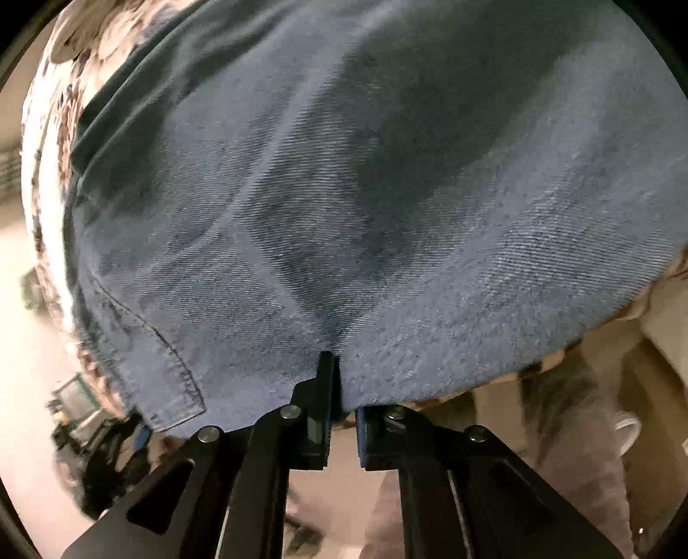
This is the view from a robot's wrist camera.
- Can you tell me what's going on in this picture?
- A black two-fingered gripper is at the edge of a piece of blue denim-like fabric lying over a patterned surface, with a blurry room in the background.
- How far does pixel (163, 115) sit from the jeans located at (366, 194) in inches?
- Close to 4.6 inches.
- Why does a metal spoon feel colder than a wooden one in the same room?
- Metal conducts heat away from your hand faster than wood does.
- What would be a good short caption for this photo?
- Gripper meets blue fabric
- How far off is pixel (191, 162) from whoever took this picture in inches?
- The camera is 3.8 inches from pixel (191, 162).
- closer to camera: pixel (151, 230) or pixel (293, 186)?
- Pixel (293, 186) sits closer.
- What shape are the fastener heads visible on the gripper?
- The fastener heads are round.
